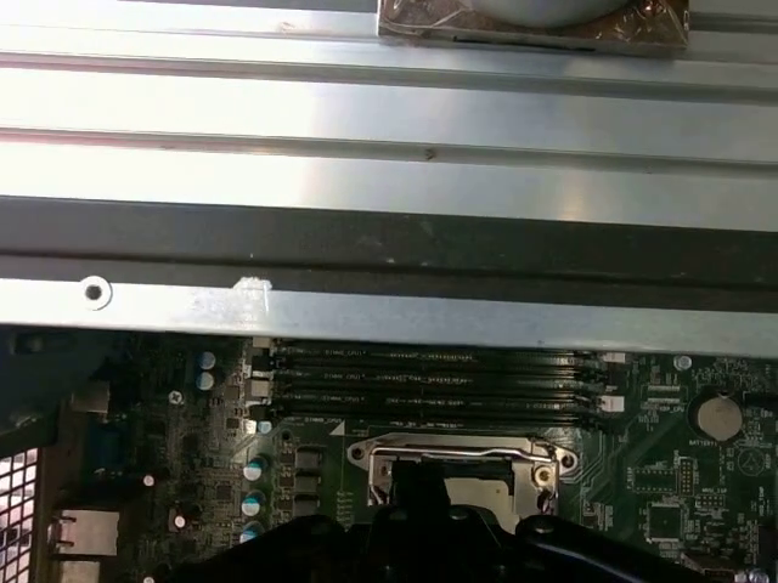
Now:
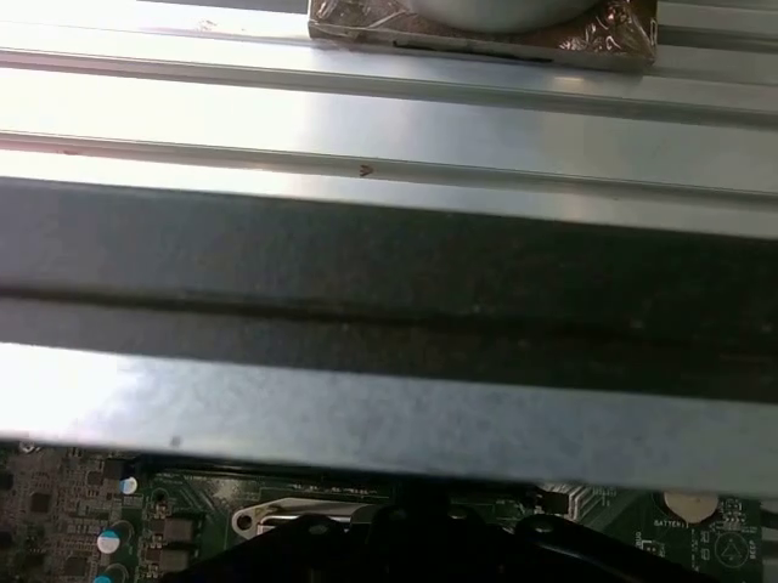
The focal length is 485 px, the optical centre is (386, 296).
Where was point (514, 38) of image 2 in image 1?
[562, 30]
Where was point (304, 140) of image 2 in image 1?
[375, 129]
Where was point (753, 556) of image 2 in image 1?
[768, 466]
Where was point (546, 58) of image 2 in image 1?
[589, 48]
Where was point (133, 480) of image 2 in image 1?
[268, 423]
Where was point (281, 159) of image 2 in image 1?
[358, 147]
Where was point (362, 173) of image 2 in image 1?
[427, 156]
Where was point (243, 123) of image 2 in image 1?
[324, 116]
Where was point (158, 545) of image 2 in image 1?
[288, 474]
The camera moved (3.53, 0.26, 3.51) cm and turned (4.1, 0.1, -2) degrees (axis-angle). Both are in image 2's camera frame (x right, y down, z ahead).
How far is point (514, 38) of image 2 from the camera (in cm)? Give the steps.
Match in image 1: (562, 30)
Lens distortion: small
With the camera's turn undone = (562, 30) rotated by (-4.1, -0.1, 2) degrees = (563, 80)
Shift in x = 563 − 514 = 49 px
Pixels from centre = 563 − 386 = 177 px
Depth = (focal length × move right − pixels from centre × move ahead) / shift = (485 × 3.53 − 177 × 3.51) / 49 = (1712.05 − 621.27) / 49 = 1090.78 / 49 = 22.3 cm
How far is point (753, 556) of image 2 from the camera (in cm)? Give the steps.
Match in image 1: (768, 466)
Lens distortion: small
With the camera's turn undone = (768, 466) rotated by (-4.1, -0.1, 2) degrees = (771, 520)
Shift in y = 520 − 556 = -36 px
Pixels from centre = 520 − 296 = 224 px
Depth = (focal length × move down − pixels from centre × move ahead) / shift = (485 × 0.26 − 224 × 3.51) / (-36) = (126.1 − 786.24) / (-36) = -660.14 / (-36) = 18.3 cm
